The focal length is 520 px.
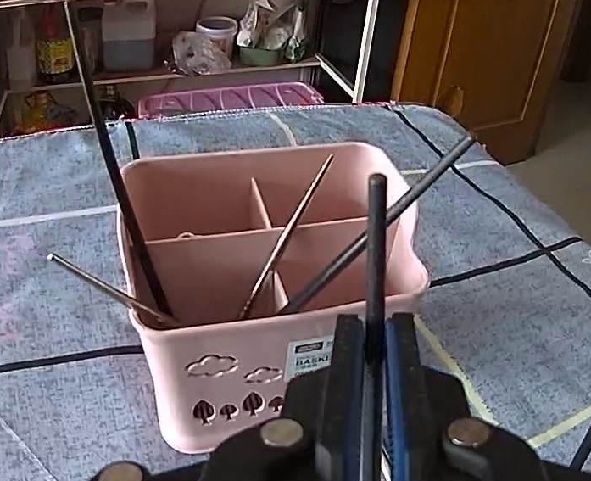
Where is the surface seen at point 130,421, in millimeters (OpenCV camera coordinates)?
(-104, 112, 299)

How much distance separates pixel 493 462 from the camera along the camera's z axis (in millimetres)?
71

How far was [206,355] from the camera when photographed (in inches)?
9.44

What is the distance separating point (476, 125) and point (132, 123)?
1.46 metres

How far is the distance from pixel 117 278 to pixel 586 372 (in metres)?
0.36

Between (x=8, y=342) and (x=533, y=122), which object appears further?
(x=533, y=122)

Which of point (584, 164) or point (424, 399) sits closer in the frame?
point (424, 399)

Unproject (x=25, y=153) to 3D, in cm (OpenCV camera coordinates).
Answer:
(-28.7, -8.3, 49.3)

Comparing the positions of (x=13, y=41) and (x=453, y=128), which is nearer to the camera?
(x=453, y=128)

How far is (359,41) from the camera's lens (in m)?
1.39

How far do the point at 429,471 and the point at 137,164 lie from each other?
0.23 meters

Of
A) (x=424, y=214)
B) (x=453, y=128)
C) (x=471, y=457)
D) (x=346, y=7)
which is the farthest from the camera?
(x=346, y=7)

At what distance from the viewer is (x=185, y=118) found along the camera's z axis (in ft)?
1.90

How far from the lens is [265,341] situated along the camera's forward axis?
0.794 feet

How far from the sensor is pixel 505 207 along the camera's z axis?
0.50 meters

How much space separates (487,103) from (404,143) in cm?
127.3

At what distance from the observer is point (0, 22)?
1.15 m

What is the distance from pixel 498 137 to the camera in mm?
1824

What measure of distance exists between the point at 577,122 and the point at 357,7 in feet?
5.46

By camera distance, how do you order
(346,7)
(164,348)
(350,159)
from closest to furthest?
(164,348) → (350,159) → (346,7)

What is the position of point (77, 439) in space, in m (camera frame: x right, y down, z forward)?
(-0.135, 0.122, 0.283)

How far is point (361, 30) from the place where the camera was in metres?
1.38

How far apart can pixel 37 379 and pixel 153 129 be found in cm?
31.1
